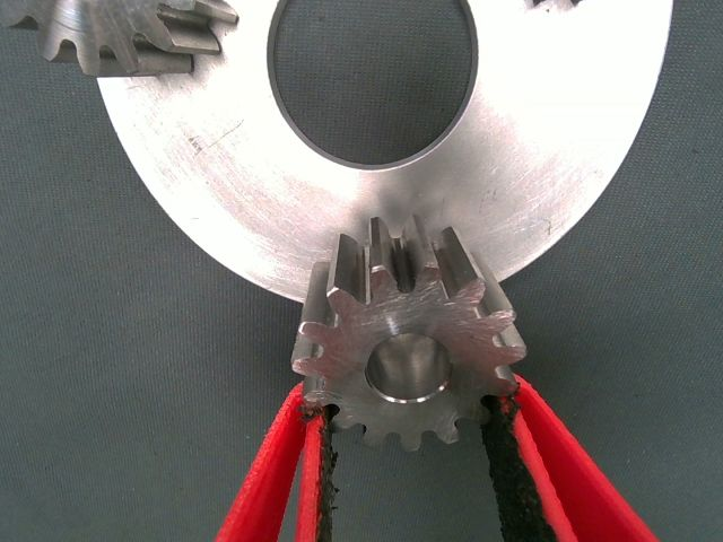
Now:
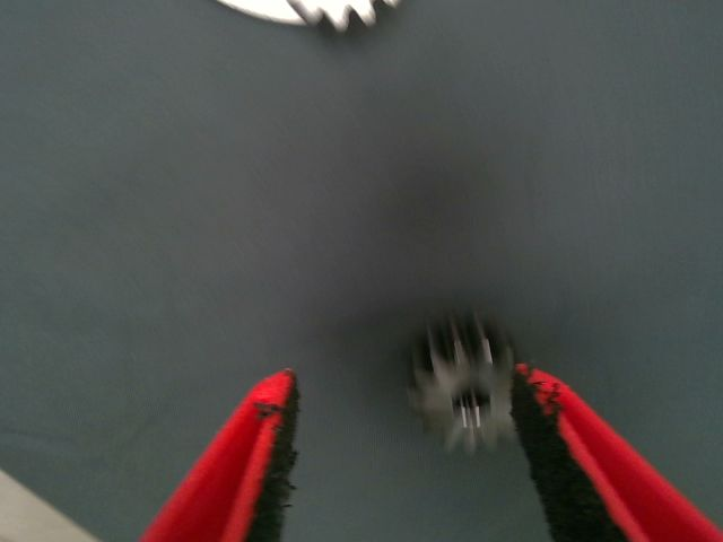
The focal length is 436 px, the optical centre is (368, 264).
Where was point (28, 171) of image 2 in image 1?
[17, 397]
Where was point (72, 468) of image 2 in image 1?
out of view
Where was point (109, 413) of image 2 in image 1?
out of view
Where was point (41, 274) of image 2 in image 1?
[25, 483]
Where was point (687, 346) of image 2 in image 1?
out of view
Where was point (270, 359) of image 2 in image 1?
out of view
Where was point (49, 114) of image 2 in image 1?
[43, 352]
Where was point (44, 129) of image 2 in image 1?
[37, 364]
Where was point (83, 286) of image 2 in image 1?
[72, 494]
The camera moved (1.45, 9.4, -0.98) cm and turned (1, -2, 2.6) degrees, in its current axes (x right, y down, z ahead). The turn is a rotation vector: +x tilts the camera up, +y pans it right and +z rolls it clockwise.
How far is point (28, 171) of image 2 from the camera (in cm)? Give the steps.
Match in image 1: (17, 397)
Lens distortion: small
With the camera's turn undone = (17, 397) rotated by (-1, 2, -2.6) degrees = (46, 417)
Parallax in y = 417 − 171 = 246 px
Pixels from centre = 417 − 264 = 153 px
Depth = (focal length × move down − pixels from centre × move ahead) ÷ parallax = (436 × 9.4 − 153 × (-0.98)) ÷ 246 = (4098.4 − (-149.94)) ÷ 246 = 4248.34 ÷ 246 = 17.3 cm
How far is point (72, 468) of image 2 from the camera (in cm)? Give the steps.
Match in image 1: out of view, so can't triangulate
Depth by eye ≈ 23.8 cm
